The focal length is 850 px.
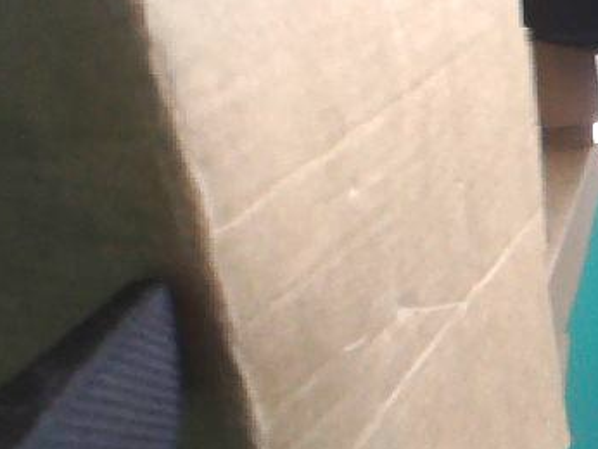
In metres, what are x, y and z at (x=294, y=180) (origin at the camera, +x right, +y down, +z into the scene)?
(-0.001, -0.007, 0.134)

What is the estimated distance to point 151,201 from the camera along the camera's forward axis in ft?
0.39

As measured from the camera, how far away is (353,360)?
0.507ft

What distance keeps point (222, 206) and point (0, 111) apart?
0.03 meters

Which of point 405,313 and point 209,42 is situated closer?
point 209,42

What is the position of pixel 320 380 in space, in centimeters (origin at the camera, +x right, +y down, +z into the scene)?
(0.4, 2.6, 14.7)

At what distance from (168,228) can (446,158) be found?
7.2 centimetres

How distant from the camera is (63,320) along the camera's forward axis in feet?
0.46

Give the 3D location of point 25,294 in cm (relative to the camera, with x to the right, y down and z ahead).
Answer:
(-4.3, 1.0, 14.4)

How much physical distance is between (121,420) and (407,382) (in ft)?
0.26

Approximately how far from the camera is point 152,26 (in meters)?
0.11

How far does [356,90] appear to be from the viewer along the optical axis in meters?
0.14

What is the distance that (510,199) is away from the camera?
19.9cm

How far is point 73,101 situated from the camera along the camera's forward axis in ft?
0.38

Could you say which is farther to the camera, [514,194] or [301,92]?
[514,194]

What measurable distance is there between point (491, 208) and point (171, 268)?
0.304 ft

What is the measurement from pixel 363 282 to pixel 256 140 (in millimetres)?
40

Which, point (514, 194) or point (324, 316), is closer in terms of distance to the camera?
point (324, 316)

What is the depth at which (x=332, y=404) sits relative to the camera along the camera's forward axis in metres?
0.15

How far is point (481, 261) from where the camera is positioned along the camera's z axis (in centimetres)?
19.1
